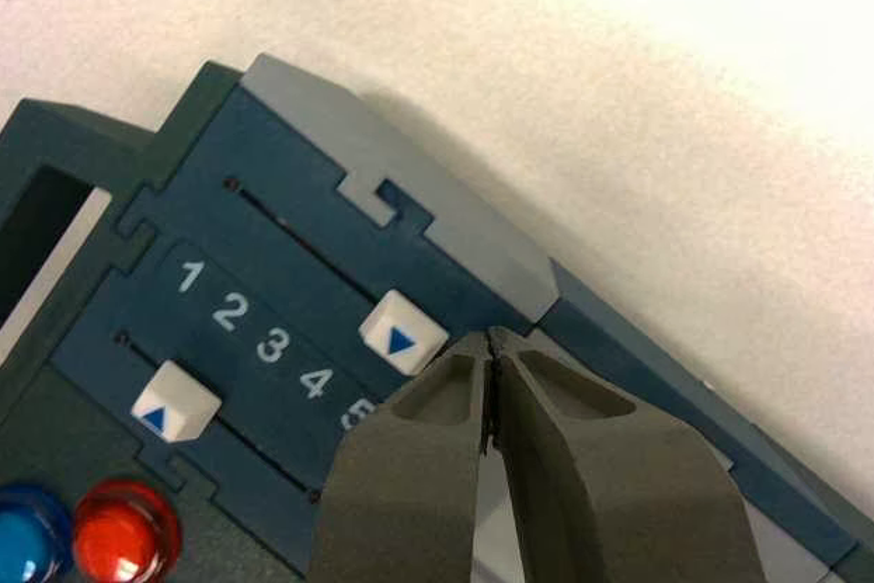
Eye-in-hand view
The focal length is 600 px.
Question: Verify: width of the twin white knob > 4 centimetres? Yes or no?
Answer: no

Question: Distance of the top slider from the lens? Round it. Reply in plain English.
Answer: The depth is 14 centimetres.

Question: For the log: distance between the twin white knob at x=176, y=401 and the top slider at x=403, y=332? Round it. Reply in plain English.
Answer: About 6 centimetres, straight-line.

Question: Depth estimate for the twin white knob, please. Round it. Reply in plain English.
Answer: Roughly 15 centimetres from the viewpoint.

